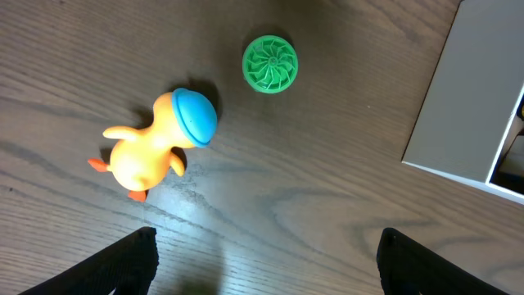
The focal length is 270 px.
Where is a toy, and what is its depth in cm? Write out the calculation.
Location: (182, 128)
Endpoints: (113, 173), (212, 106)
Size in pixels = √((212 - 113)² + (173 - 106)²) = 120 px
Physical size ≈ 9.9 cm
Distance from the camera = focal length · physical size / size in pixels = 270 · 9.9 / 120 = 22.3 cm
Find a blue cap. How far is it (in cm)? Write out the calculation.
Location: (193, 109)
Endpoints: (182, 88), (209, 142)
Size in pixels = √((209 - 182)² + (142 - 88)²) = 60 px
Physical size ≈ 5.0 cm
Distance from the camera = focal length · physical size / size in pixels = 270 · 5.0 / 60 = 22.5 cm
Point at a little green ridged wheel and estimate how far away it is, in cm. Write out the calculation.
Location: (270, 61)
Endpoints: (270, 35), (270, 93)
Size in pixels = 93 - 35 = 58 px
Physical size ≈ 5.1 cm
Distance from the camera = focal length · physical size / size in pixels = 270 · 5.1 / 58 = 23.7 cm
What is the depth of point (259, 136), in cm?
27.4
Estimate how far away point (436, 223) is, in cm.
31.8
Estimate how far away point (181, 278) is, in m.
0.28
